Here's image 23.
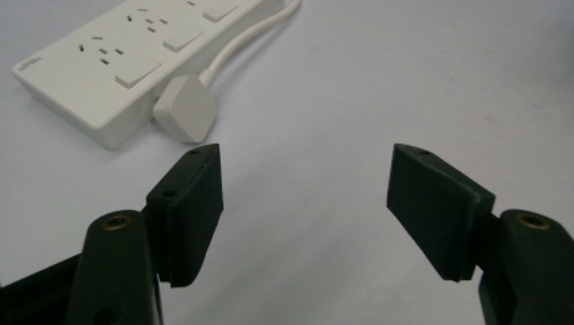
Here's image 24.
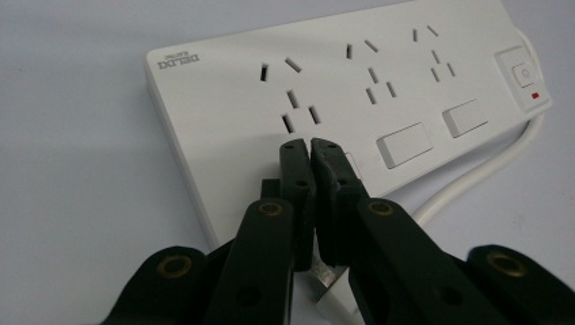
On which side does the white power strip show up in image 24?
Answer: right
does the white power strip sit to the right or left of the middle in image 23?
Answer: left
